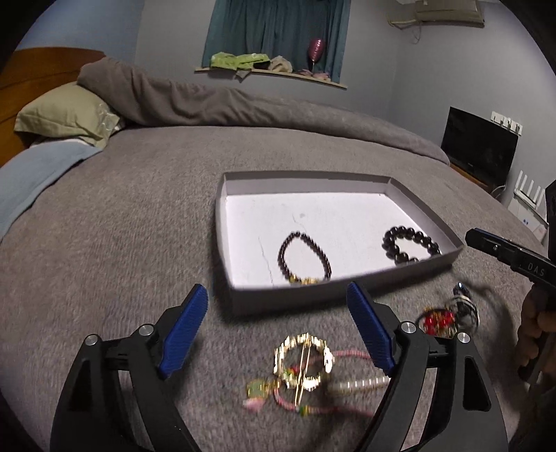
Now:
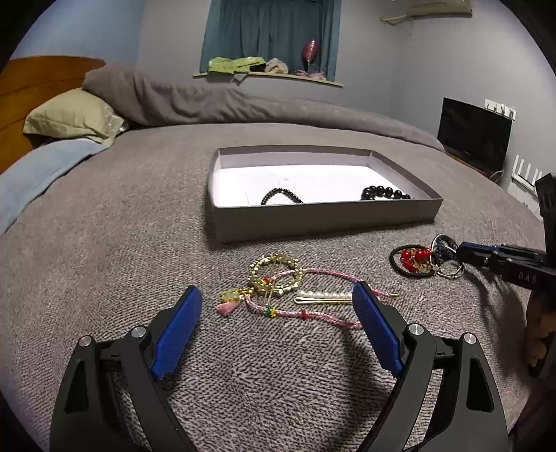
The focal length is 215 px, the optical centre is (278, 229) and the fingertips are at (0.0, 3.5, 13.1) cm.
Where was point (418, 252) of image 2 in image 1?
[442, 321]
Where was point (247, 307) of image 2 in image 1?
[276, 403]
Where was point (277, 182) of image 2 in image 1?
[293, 219]
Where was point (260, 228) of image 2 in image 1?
[281, 303]
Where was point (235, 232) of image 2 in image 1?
[254, 309]
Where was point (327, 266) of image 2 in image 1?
[356, 347]
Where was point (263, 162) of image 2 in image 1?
[273, 189]
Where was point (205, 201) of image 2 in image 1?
[211, 248]
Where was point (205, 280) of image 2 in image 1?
[223, 366]
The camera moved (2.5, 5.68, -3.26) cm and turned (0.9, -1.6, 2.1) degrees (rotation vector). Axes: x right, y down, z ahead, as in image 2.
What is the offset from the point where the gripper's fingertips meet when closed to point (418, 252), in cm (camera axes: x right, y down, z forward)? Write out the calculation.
In image 1: (442, 321)
Lens distortion: too large to triangulate
Depth ≈ 16.4 cm
Right of the camera ≈ 12.7 cm
Down from the camera ≈ 2.1 cm
From the fingertips = (right, down, depth) − fingertips = (12.7, 2.1, 16.4) − (0.0, 3.5, 13.1) = (12.7, -1.4, 3.3) cm
Would closing now pinch that exact spot? no
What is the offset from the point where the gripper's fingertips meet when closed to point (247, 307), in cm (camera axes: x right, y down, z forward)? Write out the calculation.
In image 1: (276, 403)
Lens distortion: too large to triangulate
Depth ≈ 12.9 cm
Right of the camera ≈ -1.9 cm
Down from the camera ≈ 5.0 cm
From the fingertips = (right, down, depth) − fingertips = (-1.9, 5.0, 12.9) − (0.0, 3.5, 13.1) = (-1.9, 1.5, -0.2) cm
Would closing now pinch that exact spot? maybe
